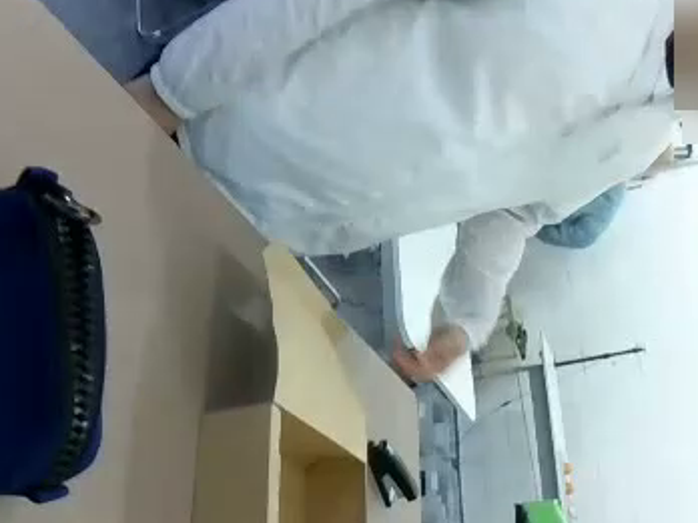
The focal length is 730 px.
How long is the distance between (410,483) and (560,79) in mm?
661

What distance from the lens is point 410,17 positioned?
801 mm

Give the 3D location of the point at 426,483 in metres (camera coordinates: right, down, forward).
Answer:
(0.449, 1.257, 3.969)

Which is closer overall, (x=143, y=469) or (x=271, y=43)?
(x=143, y=469)

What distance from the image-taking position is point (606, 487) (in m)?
4.10

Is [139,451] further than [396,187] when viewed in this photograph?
No

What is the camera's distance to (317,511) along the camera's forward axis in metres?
0.85

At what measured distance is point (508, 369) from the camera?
4.18 metres

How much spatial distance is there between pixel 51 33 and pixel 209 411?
400 millimetres

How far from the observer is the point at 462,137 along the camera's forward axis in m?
0.85

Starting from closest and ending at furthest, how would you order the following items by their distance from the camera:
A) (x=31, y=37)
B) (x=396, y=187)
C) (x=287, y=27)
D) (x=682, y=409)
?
(x=31, y=37)
(x=287, y=27)
(x=396, y=187)
(x=682, y=409)

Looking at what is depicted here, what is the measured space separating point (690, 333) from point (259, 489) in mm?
4300

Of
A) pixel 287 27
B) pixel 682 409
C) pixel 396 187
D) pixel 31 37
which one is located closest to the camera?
pixel 31 37

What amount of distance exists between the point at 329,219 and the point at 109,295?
1.358ft

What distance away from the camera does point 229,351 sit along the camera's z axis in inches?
30.95

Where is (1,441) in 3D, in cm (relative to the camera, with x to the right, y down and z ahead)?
(-21.1, 10.7, 39.5)

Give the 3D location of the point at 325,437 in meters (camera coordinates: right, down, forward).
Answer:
(-0.024, 0.192, 0.775)

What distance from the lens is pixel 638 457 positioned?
4.09 m

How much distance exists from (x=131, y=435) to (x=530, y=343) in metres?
4.05

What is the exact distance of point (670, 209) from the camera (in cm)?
467.1

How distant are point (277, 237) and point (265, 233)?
19mm

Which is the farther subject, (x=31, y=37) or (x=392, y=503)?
(x=392, y=503)

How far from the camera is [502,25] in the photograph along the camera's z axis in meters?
0.78
